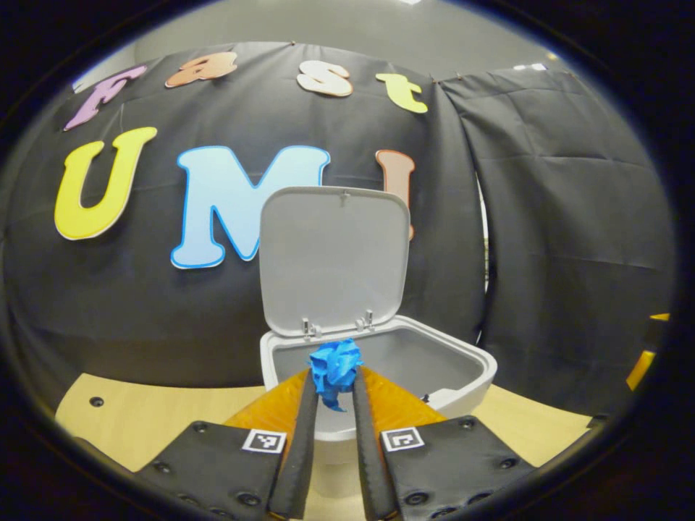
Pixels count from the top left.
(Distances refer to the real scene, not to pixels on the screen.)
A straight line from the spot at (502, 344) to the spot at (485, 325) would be 115 millimetres long.
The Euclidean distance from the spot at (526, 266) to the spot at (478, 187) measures 425 millimetres.
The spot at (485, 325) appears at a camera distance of 744 millimetres.
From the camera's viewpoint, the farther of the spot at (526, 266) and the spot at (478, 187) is the spot at (478, 187).
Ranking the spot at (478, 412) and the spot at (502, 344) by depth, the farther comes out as the spot at (502, 344).
